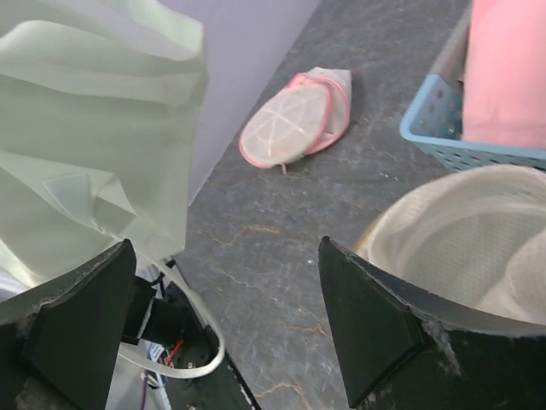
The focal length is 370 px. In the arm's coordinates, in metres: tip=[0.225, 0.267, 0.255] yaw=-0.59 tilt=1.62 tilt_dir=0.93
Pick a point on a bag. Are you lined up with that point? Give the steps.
Bag: at (37, 94)
Going straight down, the gripper lands at: (468, 383)
Error right in the picture ~ -0.028 m
Error up in the picture ~ 0.055 m
Picture right, in the arm's axes = (cos(yaw), sin(yaw)) = (cos(-0.59), sin(-0.59)) = (0.831, -0.556)
Picture up, in the arm's axes = (-sin(yaw), cos(yaw)) = (0.556, 0.831)
Move = error right * picture right + error up * picture up = -0.028 * (0.831, -0.556) + 0.055 * (0.556, 0.831) = (0.007, 0.061) m
Goal = tip + move = (0.225, 0.267) + (0.007, 0.061) = (0.232, 0.328) m
Length of the move = sqrt(0.007**2 + 0.061**2) = 0.061 m
Lined up (within 0.02 m)? 0.061 >= 0.02, so no
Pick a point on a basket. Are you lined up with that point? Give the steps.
Basket: at (432, 124)
Going straight down, the gripper lands at: (468, 383)
Error right in the picture ~ 0.075 m, ignoring height (the point only appears left of the landing spot because of the viewpoint)
Error up in the picture ~ 0.184 m
Picture right, in the arm's axes = (cos(yaw), sin(yaw)) = (cos(-0.59), sin(-0.59)) = (0.831, -0.556)
Picture up, in the arm's axes = (-sin(yaw), cos(yaw)) = (0.556, 0.831)
Move = error right * picture right + error up * picture up = 0.075 * (0.831, -0.556) + 0.184 * (0.556, 0.831) = (0.165, 0.111) m
Goal = tip + move = (0.225, 0.267) + (0.165, 0.111) = (0.390, 0.378) m
Length of the move = sqrt(0.165**2 + 0.111**2) = 0.199 m
Lined up (within 0.02 m)? 0.199 >= 0.02, so no
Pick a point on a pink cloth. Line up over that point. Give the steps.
Pink cloth: at (529, 66)
Going straight down, the gripper lands at: (468, 383)
Error right in the picture ~ 0.146 m
Error up in the picture ~ 0.161 m
Picture right, in the arm's axes = (cos(yaw), sin(yaw)) = (cos(-0.59), sin(-0.59)) = (0.831, -0.556)
Picture up, in the arm's axes = (-sin(yaw), cos(yaw)) = (0.556, 0.831)
Move = error right * picture right + error up * picture up = 0.146 * (0.831, -0.556) + 0.161 * (0.556, 0.831) = (0.211, 0.053) m
Goal = tip + move = (0.225, 0.267) + (0.211, 0.053) = (0.436, 0.320) m
Length of the move = sqrt(0.211**2 + 0.053**2) = 0.218 m
Already lined up (within 0.02 m)? 0.218 >= 0.02, so no
